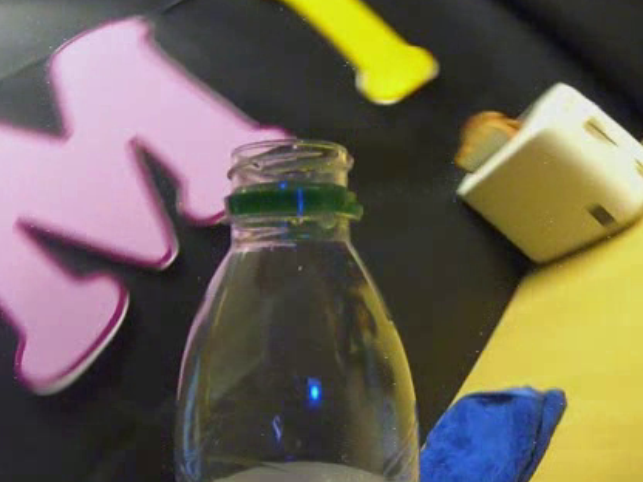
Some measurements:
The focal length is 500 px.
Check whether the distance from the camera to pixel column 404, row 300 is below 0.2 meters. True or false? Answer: false
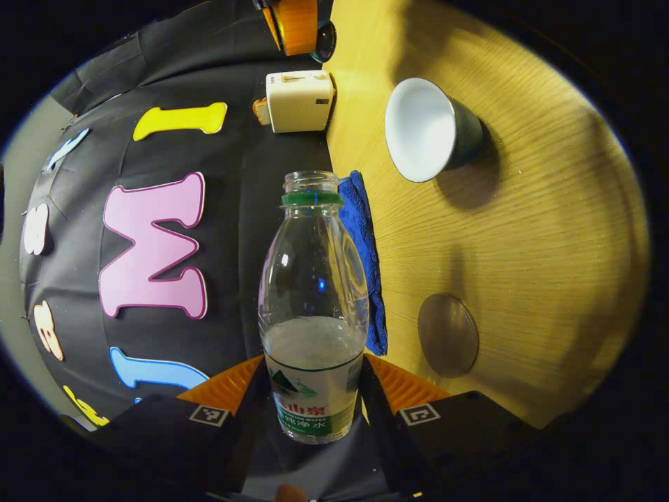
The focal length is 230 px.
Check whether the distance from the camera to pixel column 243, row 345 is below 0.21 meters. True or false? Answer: false
